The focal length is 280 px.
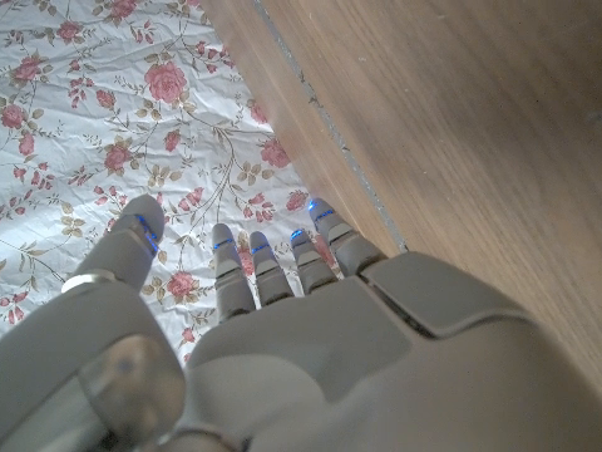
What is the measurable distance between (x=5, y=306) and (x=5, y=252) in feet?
0.333

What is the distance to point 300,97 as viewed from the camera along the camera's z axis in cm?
33.9

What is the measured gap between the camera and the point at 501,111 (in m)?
0.135

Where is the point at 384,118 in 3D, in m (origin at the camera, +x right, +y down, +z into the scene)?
(0.059, -0.071, 0.213)

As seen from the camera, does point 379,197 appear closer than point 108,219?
Yes

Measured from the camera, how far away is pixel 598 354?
15.7 centimetres

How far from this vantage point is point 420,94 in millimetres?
171

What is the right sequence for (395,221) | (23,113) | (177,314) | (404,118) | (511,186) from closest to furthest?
(511,186) < (404,118) < (395,221) < (177,314) < (23,113)

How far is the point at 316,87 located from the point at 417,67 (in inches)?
5.47

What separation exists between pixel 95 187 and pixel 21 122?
21.5 centimetres

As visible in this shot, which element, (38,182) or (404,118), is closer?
(404,118)

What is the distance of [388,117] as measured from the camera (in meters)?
0.208

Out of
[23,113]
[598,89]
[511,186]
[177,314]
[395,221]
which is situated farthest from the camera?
[23,113]

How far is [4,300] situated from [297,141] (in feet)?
2.022

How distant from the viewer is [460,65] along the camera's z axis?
14.0 centimetres

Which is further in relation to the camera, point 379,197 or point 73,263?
point 73,263

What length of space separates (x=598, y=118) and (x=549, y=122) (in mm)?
14

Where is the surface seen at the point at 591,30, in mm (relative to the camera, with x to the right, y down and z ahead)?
(87, -54, 97)

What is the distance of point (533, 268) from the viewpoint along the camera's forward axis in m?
0.165

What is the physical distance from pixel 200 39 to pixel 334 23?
0.504 meters

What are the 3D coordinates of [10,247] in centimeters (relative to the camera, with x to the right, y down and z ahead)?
(-58.4, 4.0, 50.2)

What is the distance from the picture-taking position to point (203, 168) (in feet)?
1.771

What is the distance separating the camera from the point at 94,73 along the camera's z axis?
1.823 feet
